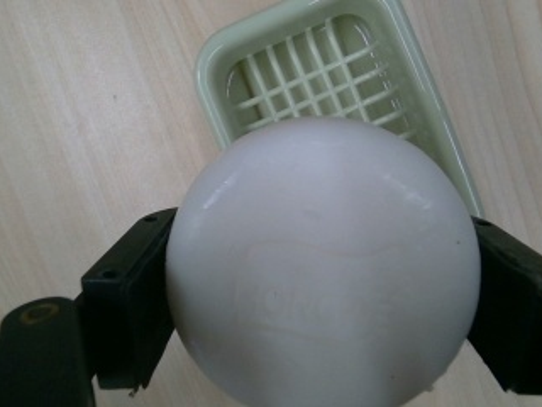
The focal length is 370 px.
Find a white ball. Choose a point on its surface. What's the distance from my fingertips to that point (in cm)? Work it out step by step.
Where the fingertips would meet: pixel (302, 224), depth ≈ 11.2 cm
White ball: pixel (322, 250), depth ≈ 6.7 cm
Ahead = object depth - fingertip depth = 6.7 - 11.2 = -4.5 cm
Right of the fingertips ≈ 0.0 cm
Down from the fingertips ≈ 0.2 cm
Distance = sqrt(ahead^2 + right^2 + down^2) = sqrt((-4.5)^2 + 0.0^2 + 0.2^2) = 4.5 cm
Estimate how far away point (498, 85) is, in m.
0.169
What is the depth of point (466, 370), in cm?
18.2
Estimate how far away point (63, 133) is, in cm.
17.6
